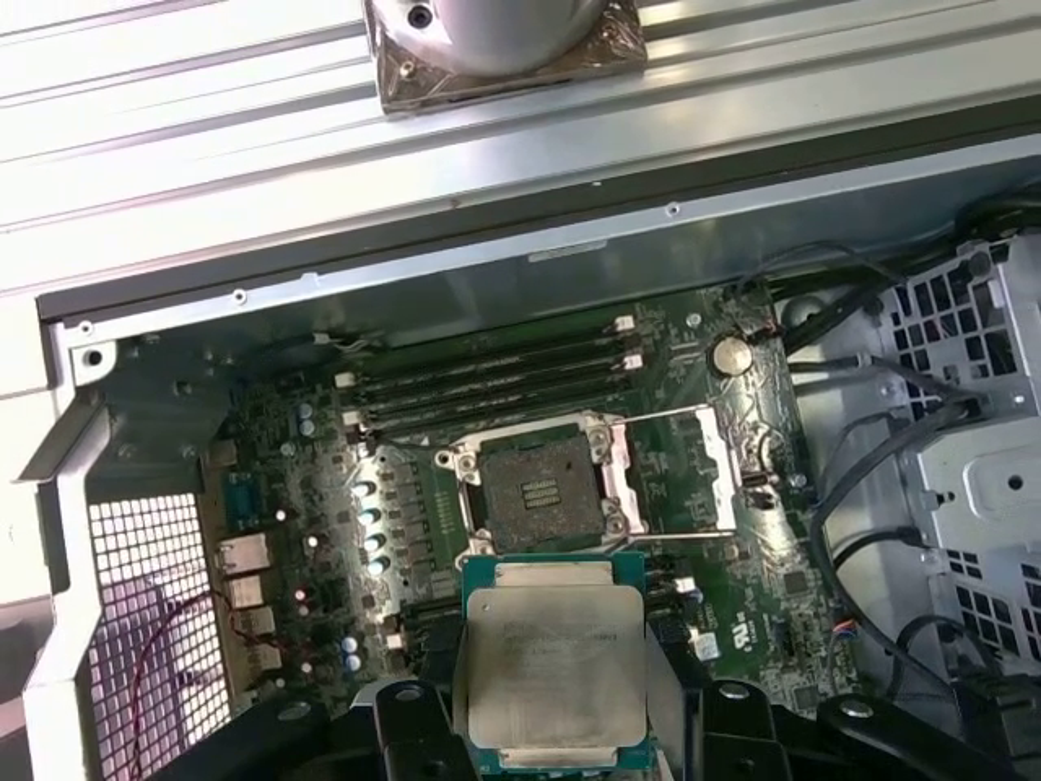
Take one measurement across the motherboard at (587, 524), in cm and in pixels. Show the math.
Real size ≈ 30.1 cm
Endpoints: (222, 571), (813, 495)
Size in the image = √((813 − 222)² + (571 − 495)²) = 596 px
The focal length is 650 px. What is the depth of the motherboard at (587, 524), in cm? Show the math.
Distance from the camera = focal length × real size / size in the image = 650 × 30.1 / 596 = 32.8 cm
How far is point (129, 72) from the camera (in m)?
0.38
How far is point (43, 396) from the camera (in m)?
0.20
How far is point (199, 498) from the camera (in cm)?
31.1
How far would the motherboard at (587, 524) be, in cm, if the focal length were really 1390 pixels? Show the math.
Distance from the camera = focal length × real size / size in the image = 1390 × 30.1 / 596 = 70.2 cm
